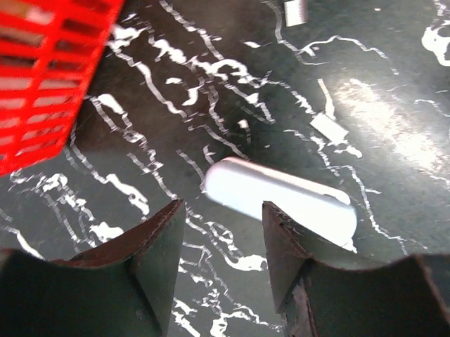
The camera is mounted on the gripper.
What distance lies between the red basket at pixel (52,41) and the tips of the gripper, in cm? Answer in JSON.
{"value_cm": 15}

